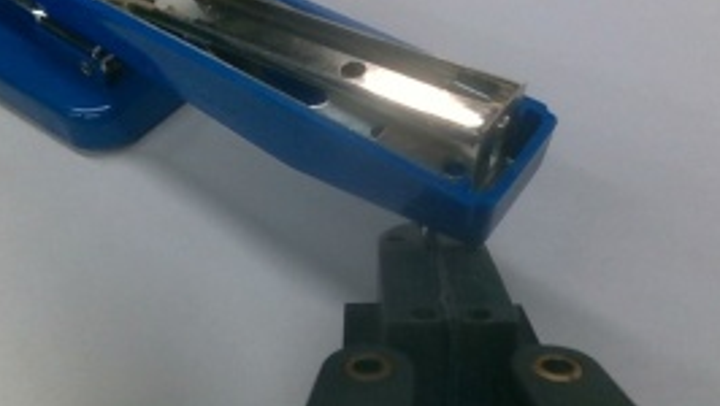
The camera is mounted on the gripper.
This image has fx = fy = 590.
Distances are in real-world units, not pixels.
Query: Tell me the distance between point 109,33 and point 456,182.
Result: 7.6 cm
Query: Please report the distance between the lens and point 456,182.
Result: 8.9 cm
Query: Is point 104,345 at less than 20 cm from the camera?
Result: Yes
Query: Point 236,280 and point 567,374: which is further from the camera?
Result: Point 236,280
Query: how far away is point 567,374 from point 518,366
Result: 0.6 cm
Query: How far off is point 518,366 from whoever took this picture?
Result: 6.8 cm
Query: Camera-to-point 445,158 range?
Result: 9.0 cm
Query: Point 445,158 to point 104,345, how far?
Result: 7.2 cm
